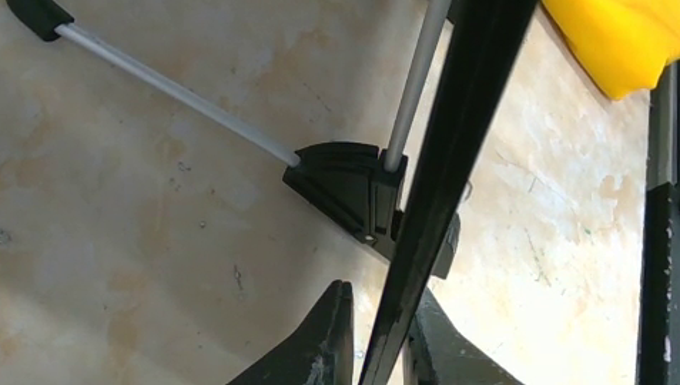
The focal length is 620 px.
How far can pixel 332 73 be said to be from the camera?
257 mm

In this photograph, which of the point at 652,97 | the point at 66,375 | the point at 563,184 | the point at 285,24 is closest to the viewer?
the point at 66,375

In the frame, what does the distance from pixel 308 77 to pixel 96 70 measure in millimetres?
83

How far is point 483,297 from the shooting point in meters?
0.270

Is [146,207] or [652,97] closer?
[146,207]

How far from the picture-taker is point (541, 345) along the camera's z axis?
11.15 inches

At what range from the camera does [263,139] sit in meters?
0.221

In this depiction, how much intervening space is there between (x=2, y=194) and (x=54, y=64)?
0.044 meters

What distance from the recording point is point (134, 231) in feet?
0.598

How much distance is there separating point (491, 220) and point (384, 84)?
0.271 ft

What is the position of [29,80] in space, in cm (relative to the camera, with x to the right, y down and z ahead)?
(-8.7, -3.1, 17.9)

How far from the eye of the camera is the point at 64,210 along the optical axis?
0.566ft

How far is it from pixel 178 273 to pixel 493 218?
16.4cm

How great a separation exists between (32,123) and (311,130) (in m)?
0.097

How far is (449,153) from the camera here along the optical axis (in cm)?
7.3

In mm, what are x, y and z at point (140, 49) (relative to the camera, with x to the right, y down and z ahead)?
(-64, -46, 205)

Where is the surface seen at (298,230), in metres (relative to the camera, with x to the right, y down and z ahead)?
(-0.014, 0.013, 0.218)

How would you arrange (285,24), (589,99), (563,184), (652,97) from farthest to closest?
(652,97)
(589,99)
(563,184)
(285,24)

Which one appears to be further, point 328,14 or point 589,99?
point 589,99

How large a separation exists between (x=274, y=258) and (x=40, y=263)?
72 mm

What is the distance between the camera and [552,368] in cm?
28.2

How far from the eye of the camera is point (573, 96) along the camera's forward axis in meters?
0.397

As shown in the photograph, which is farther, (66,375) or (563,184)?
(563,184)
